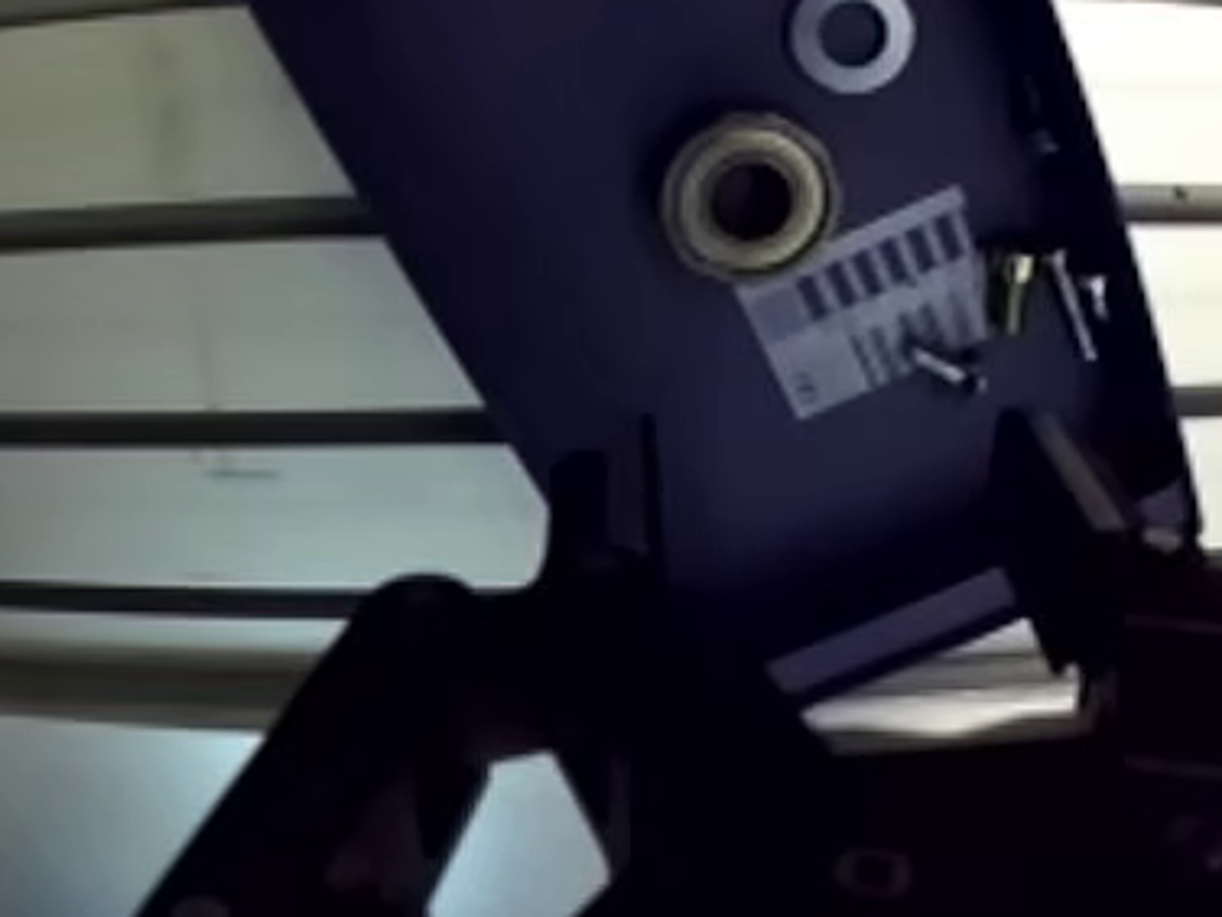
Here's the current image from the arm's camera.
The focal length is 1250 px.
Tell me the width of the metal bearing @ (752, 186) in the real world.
3.3 centimetres
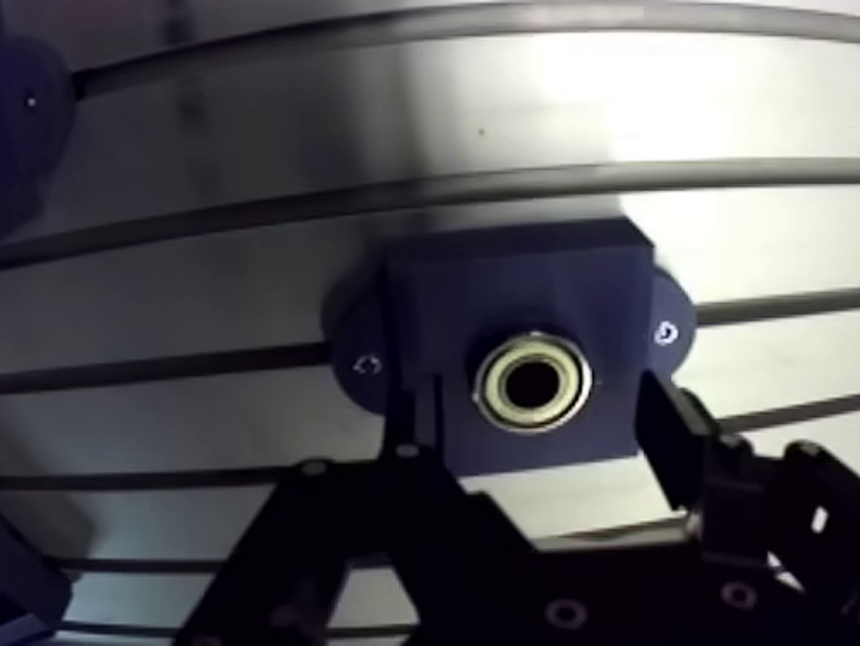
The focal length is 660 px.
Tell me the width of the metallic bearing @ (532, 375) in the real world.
3.3 centimetres
